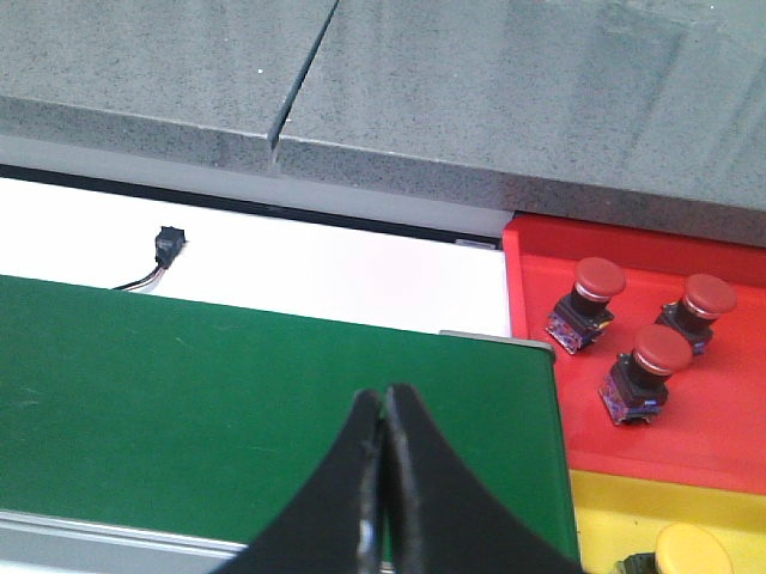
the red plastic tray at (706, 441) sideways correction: 23.2 centimeters to the right
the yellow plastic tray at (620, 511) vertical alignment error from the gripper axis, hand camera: 20.9 centimeters down
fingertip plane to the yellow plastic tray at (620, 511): 21.0 centimeters
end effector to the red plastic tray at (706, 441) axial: 26.5 centimeters
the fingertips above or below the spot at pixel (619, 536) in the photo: above
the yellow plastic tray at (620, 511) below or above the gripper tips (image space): below
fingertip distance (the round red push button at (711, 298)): 39.5 centimeters
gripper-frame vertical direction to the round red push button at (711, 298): down
